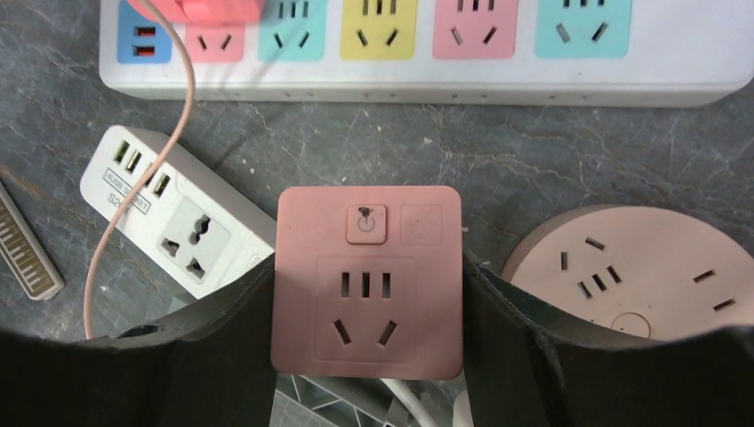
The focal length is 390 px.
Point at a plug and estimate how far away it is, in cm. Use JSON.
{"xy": [367, 300], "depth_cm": 11.2}
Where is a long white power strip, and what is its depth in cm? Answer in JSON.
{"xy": [608, 52], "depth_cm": 14.9}
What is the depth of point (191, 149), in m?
0.230
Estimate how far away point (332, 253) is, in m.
0.115
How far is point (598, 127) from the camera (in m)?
0.178
